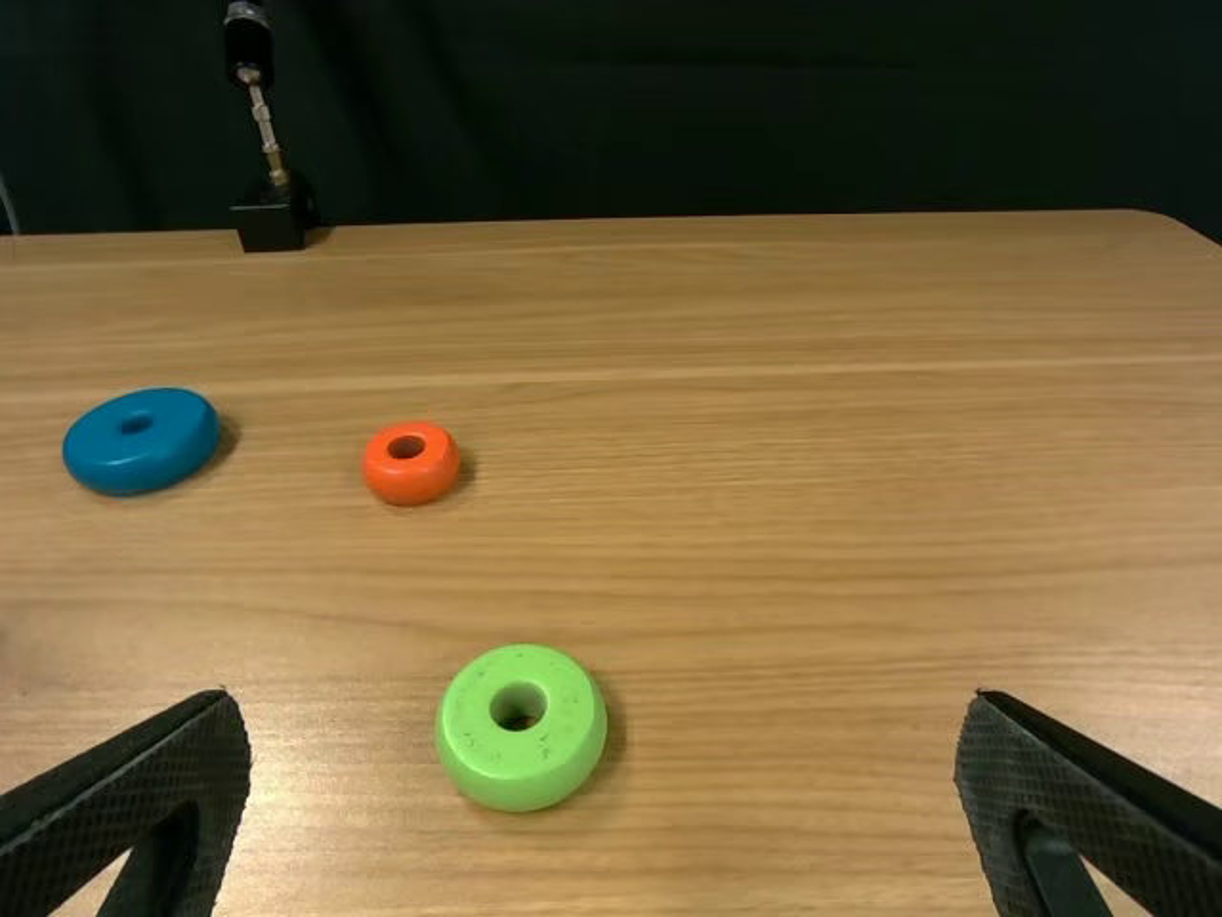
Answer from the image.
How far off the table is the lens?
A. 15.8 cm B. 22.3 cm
B
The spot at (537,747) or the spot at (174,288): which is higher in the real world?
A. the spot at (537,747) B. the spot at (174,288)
A
